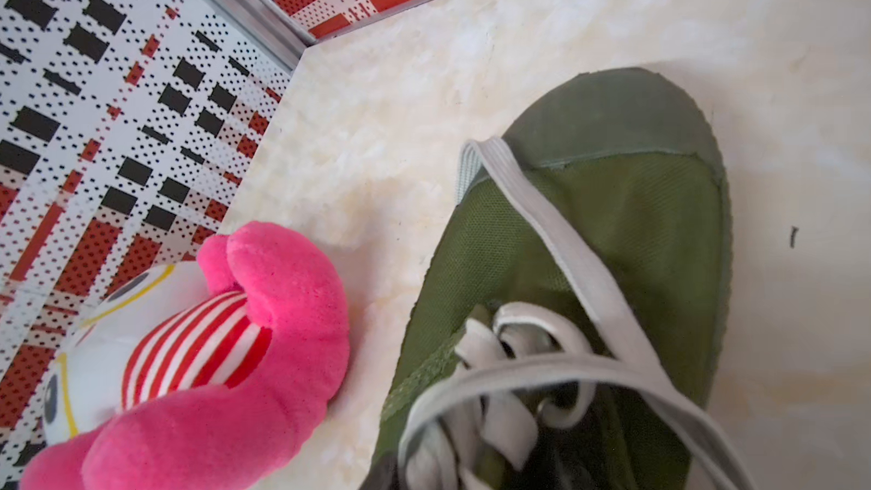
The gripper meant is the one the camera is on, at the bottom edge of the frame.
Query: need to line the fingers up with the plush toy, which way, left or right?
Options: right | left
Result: left
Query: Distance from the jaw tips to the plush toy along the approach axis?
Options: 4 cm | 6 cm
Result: 6 cm
